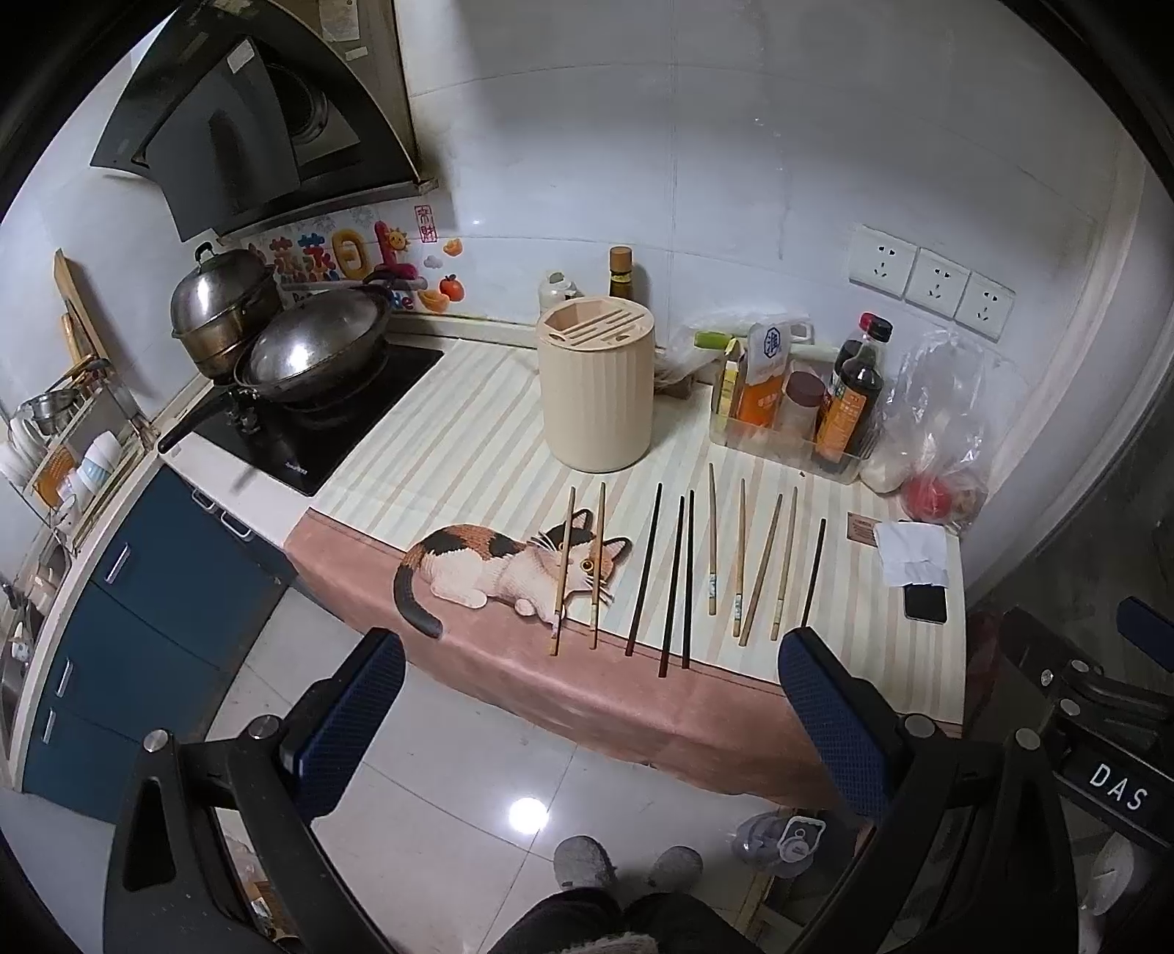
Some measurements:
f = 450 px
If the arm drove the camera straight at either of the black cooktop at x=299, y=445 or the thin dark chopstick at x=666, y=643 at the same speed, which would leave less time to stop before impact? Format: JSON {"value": "the thin dark chopstick"}
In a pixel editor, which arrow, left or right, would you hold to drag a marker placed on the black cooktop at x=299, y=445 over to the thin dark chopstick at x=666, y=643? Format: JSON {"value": "right"}
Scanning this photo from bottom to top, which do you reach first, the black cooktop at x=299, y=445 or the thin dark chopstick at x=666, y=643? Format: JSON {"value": "the thin dark chopstick"}
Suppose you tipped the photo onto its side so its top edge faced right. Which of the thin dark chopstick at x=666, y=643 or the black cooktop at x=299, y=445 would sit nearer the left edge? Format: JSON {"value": "the thin dark chopstick"}
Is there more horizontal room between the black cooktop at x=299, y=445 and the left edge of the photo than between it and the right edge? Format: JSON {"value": "no"}
